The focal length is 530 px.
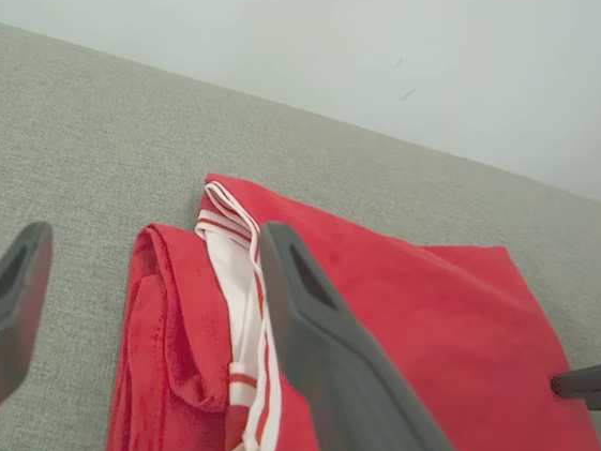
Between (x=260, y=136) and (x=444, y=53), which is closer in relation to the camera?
(x=260, y=136)

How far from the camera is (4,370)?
70 mm

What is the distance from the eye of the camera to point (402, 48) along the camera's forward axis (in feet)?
2.183

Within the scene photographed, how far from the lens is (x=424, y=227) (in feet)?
1.249

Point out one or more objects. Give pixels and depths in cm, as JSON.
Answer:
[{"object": "garment", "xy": [430, 349], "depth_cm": 28.1}]

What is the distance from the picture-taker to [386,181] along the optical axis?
41.9cm

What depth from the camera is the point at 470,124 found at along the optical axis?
2.463ft

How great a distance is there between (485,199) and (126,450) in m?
0.376

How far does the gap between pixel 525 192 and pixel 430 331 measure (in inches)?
11.64

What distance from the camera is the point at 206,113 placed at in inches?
15.47

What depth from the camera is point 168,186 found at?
11.57 inches

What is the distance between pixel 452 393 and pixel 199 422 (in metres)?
0.126

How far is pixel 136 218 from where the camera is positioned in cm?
26.2

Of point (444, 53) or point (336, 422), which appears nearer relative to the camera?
point (336, 422)

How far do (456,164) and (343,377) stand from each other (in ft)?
1.555

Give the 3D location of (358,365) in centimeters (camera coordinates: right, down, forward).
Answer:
(0.7, 1.9, 7.8)

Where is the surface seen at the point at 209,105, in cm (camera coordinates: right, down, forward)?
(-7.0, -9.5, 40.6)

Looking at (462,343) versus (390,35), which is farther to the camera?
(390,35)
